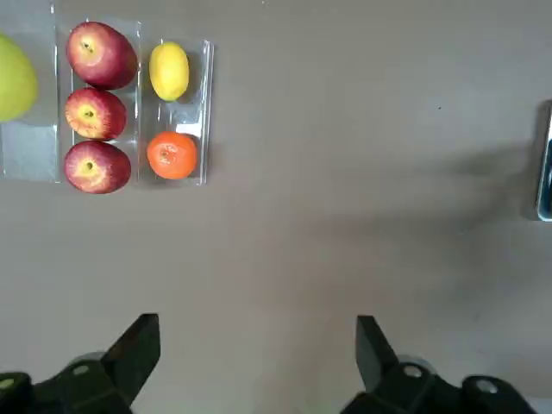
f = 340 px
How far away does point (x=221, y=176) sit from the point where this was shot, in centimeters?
Somewhere near 58.3 cm.
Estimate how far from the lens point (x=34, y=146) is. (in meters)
Its depth is about 0.490 m.
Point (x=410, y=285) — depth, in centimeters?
61.3 cm or so.
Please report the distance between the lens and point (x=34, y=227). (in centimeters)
60.7 cm from the camera.
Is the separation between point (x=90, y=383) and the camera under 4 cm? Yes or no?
no
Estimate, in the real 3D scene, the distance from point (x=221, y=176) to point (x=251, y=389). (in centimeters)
Roughly 42.4 cm.
